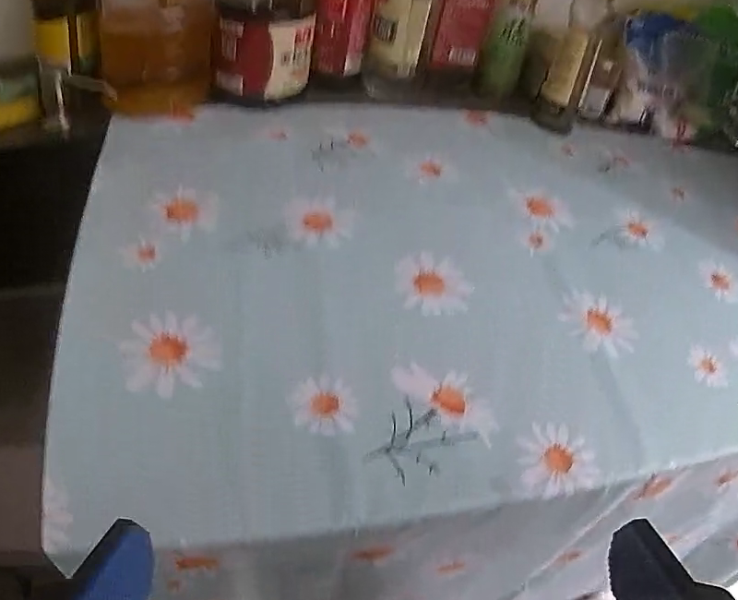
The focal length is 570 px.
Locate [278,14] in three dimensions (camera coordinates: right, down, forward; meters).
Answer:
(-0.085, -0.270, 0.483)

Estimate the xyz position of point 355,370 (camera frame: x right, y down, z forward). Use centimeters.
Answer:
(-0.8, 4.3, 34.8)

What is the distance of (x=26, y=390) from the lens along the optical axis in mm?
518

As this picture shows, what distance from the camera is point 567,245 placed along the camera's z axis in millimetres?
472

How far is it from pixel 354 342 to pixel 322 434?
72mm

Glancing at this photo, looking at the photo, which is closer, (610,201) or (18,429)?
(18,429)

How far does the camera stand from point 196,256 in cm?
39.6

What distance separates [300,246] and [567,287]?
0.21m

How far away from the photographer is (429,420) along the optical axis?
33.1 cm

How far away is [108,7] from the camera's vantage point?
440 mm

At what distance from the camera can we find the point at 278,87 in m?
0.54

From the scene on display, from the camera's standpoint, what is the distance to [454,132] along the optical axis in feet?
1.89

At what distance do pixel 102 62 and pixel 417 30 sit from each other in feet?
1.03

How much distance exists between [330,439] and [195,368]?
0.308 feet

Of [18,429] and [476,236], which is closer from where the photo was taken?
[18,429]

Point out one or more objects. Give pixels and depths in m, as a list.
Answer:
- counter (430, 270): 0.422 m
- bottles (347, 2): 0.520 m

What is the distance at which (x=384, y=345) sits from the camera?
14.37 inches

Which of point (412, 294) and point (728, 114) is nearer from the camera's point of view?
point (412, 294)
